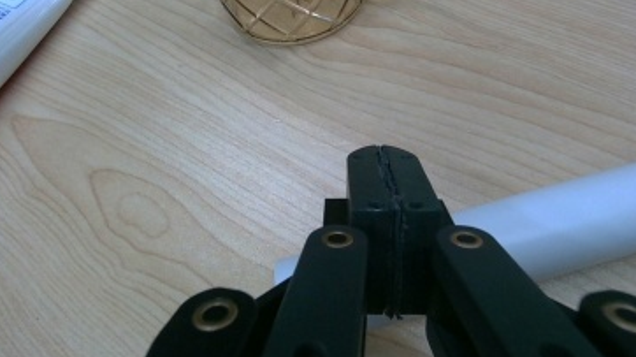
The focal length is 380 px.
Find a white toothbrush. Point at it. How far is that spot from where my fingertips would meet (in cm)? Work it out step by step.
Where the fingertips would meet: at (377, 175), depth: about 11.2 cm
White toothbrush: at (610, 210), depth: about 11.1 cm
Forward = object depth - fingertip depth = 11.1 - 11.2 = -0.1 cm
Right of the fingertips: about 6.8 cm
Down from the fingertips: about 1.0 cm
Straight-line distance = sqrt(forward^2 + right^2 + down^2) = sqrt((-0.1)^2 + 6.8^2 + 1.0^2) = 6.9 cm
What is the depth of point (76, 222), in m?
0.141
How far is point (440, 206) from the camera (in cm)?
7.8
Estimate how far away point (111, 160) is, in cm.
15.3
